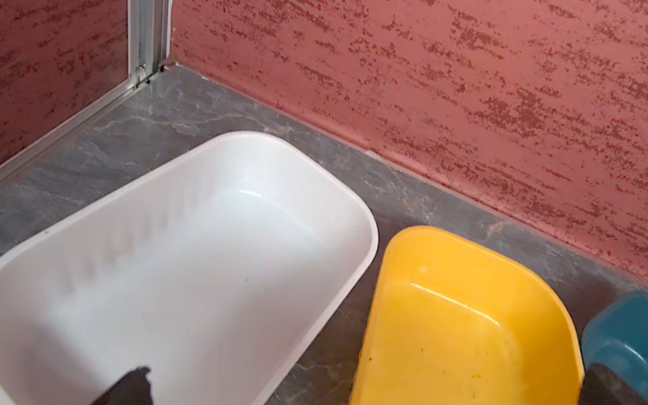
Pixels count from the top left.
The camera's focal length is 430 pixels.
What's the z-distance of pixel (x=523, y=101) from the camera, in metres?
That's 0.441 metres.
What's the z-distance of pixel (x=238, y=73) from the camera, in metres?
That's 0.550 metres.
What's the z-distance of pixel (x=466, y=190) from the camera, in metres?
That's 0.542 metres.
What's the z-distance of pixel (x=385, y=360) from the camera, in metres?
That's 0.353 metres.
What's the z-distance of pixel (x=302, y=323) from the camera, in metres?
That's 0.354 metres.
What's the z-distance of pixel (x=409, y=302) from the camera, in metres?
That's 0.391 metres.
